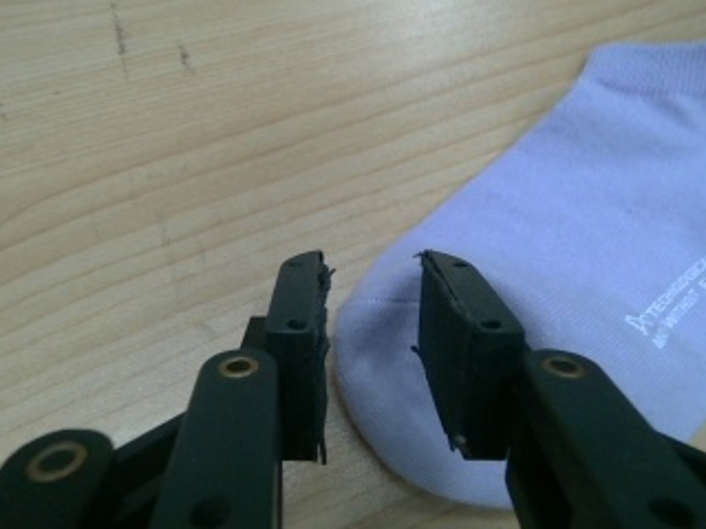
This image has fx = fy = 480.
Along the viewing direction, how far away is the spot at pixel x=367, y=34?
Close to 18cm.
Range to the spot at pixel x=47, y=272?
About 13cm from the camera.
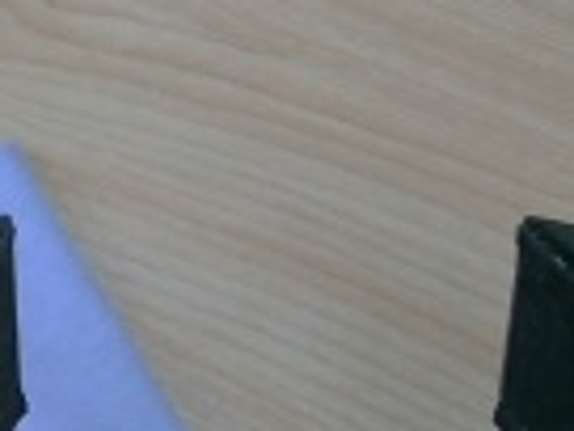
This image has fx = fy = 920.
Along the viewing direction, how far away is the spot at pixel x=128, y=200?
Close to 21cm.
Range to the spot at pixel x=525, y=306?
About 10cm from the camera.
